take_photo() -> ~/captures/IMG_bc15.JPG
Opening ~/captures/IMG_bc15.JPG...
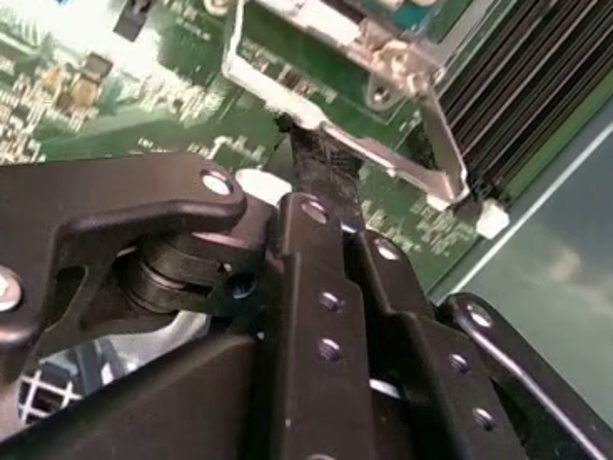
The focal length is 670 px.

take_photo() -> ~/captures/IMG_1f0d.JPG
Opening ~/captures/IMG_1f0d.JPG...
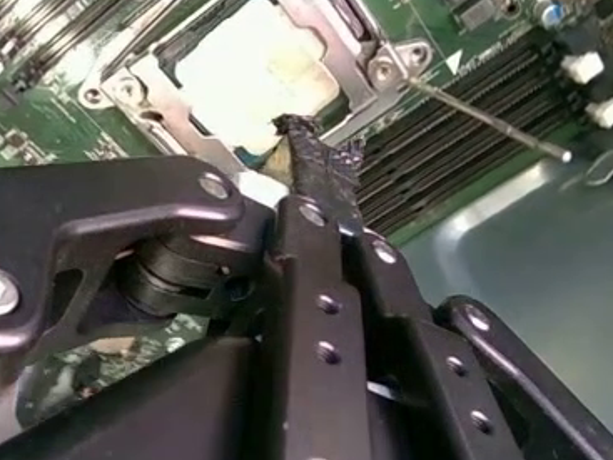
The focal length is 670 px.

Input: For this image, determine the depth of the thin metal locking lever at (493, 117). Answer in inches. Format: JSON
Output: {"answer_in": 9.2}
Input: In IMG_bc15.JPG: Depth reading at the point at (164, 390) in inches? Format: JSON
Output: {"answer_in": 2.9}
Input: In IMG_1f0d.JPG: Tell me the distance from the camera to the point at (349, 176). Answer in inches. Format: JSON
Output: {"answer_in": 6.2}
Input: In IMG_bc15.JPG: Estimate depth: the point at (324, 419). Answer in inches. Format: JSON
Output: {"answer_in": 2.8}
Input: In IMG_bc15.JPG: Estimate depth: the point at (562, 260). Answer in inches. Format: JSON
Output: {"answer_in": 8.0}
